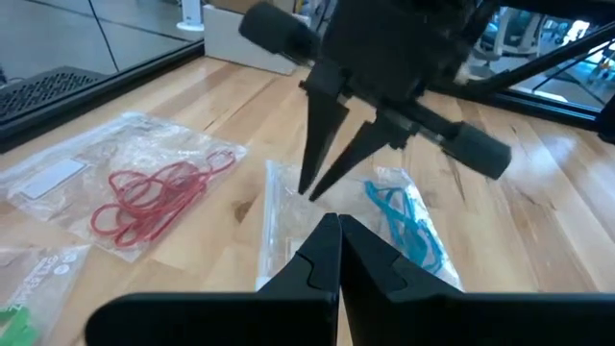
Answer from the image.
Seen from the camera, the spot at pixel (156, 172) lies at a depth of 288 mm.
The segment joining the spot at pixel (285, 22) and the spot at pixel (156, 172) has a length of 184 mm.
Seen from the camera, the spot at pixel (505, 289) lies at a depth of 247 mm.
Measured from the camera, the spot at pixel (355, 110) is 466 mm away.
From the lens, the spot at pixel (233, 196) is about 281 mm away.
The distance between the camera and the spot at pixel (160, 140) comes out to 327 mm.
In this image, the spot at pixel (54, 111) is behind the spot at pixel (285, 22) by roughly 126 mm.
